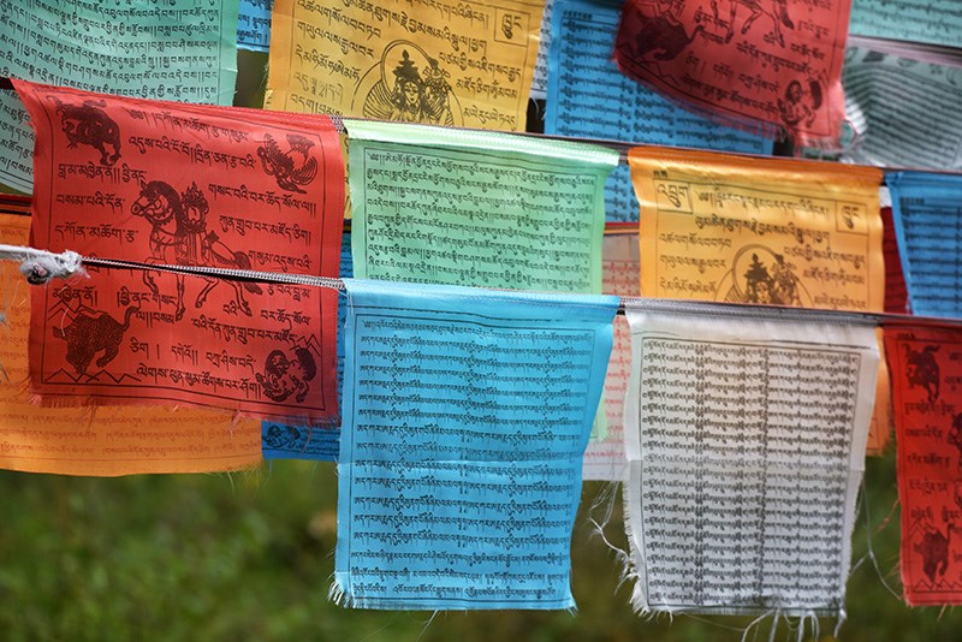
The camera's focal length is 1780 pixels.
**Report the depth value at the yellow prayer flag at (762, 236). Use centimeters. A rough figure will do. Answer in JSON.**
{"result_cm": 142}

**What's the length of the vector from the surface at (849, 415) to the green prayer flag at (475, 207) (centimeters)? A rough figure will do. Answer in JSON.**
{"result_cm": 36}

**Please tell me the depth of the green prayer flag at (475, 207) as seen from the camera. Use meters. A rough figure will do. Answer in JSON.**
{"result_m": 1.33}

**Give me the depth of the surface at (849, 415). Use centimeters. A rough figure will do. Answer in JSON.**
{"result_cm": 144}

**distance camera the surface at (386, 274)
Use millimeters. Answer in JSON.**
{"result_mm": 1301}

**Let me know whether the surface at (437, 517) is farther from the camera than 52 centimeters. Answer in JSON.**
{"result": true}

